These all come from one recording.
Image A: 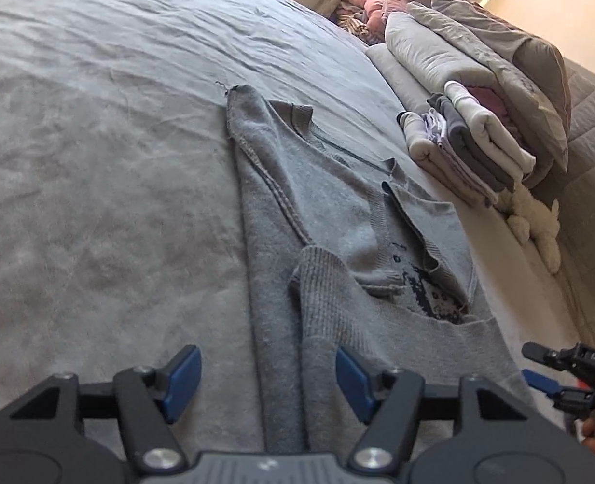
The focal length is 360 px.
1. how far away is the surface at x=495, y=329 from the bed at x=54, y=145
roughly 40.6 cm
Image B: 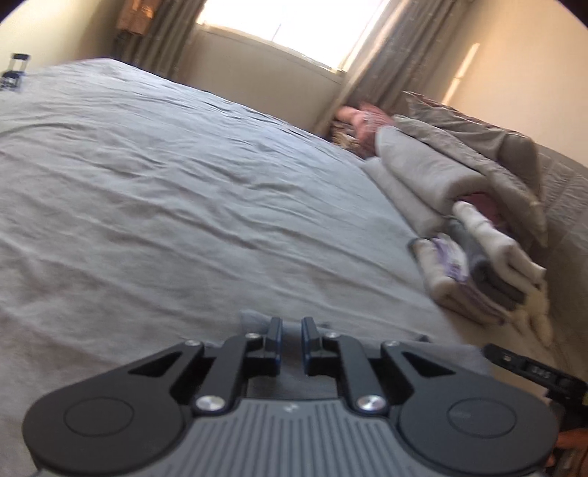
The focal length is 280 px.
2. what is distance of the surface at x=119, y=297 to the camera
roughly 16.1 cm
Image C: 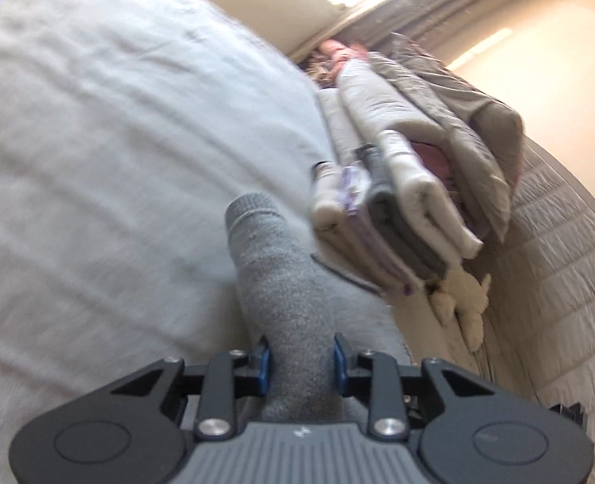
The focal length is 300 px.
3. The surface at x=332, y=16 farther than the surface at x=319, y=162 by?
roughly 123.5 cm
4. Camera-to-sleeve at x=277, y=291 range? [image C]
roughly 14.8 cm
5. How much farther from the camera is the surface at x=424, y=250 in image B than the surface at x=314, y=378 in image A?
32.4 cm
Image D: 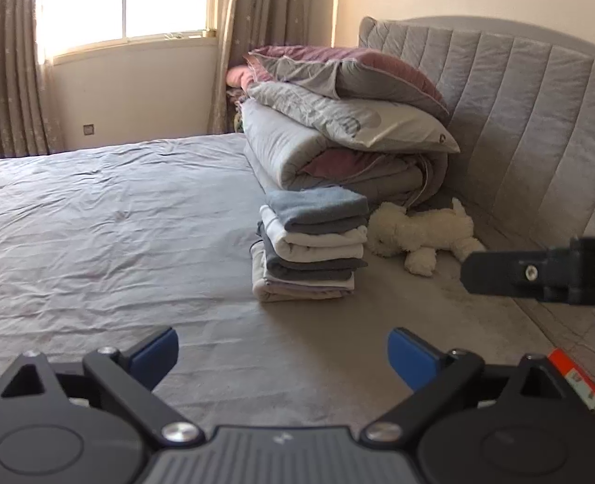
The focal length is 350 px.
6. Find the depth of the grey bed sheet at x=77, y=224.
roughly 85.1 cm
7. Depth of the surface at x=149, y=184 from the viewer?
roughly 107.3 cm
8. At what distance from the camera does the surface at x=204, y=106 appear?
roughly 236.2 cm
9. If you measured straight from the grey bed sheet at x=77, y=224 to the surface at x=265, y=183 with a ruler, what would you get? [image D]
roughly 57.4 cm
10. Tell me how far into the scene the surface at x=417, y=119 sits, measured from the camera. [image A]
roughly 65.7 cm
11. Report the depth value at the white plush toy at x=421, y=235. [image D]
roughly 78.4 cm
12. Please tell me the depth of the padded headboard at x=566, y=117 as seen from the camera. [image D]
roughly 60.3 cm
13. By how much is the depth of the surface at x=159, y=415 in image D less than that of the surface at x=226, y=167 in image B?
36.3 cm
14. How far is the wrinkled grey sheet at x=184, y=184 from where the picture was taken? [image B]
roughly 31.9 cm
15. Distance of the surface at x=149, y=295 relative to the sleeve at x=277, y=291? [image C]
roughly 8.2 cm
